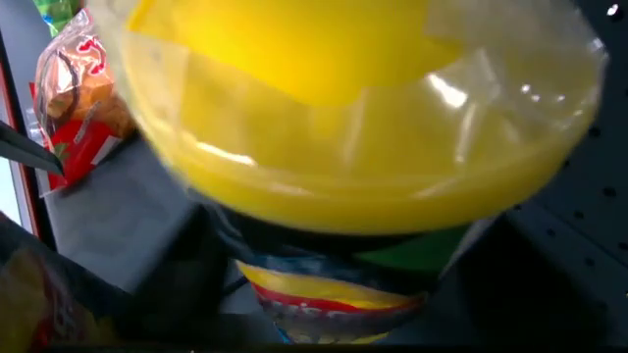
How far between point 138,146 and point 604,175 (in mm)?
349

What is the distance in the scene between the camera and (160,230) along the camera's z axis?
0.256 m

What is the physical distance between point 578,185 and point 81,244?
33.8cm

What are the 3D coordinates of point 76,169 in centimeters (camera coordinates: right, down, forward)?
(-20.7, -0.9, 28.4)

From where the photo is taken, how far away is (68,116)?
273mm

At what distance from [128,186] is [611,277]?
349 millimetres

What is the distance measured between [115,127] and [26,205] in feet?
0.313

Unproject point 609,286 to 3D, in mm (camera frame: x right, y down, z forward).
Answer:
(174, 63, 190)

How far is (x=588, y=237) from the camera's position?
19.0 centimetres

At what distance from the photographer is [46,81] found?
11.05 inches

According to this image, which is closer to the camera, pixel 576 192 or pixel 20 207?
pixel 576 192

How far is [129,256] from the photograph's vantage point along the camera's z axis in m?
0.244

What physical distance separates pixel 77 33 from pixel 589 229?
1.384 feet

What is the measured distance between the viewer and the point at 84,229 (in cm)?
25.8

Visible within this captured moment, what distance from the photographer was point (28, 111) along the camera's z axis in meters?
0.342

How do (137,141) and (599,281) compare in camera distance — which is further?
(137,141)

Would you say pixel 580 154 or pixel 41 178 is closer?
pixel 580 154

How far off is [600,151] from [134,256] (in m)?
0.301

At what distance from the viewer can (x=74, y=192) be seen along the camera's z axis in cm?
27.9

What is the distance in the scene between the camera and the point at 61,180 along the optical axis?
0.280 meters

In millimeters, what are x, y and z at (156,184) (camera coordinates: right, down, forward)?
(-135, 5, 282)
